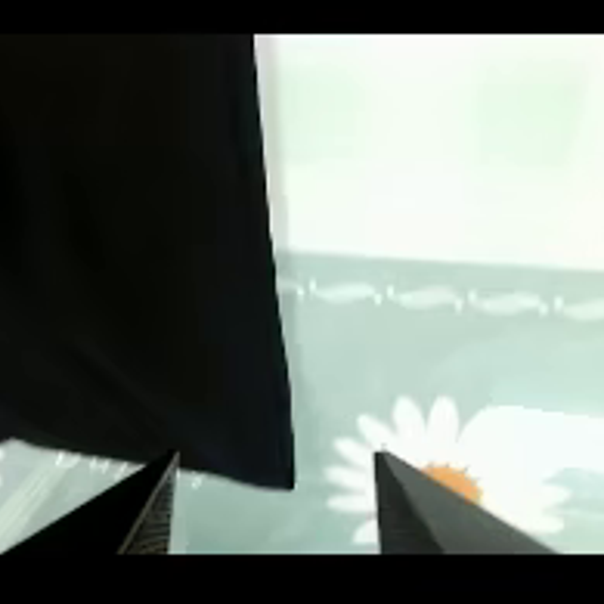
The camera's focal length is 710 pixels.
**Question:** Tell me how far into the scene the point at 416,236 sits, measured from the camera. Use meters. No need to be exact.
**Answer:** 0.32 meters

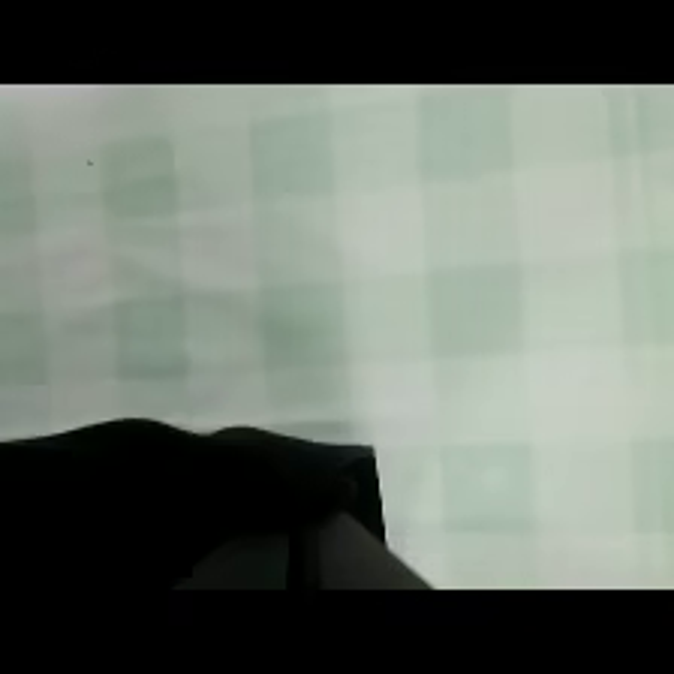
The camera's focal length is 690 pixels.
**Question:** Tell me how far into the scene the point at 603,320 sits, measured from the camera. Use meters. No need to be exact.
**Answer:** 0.31 meters

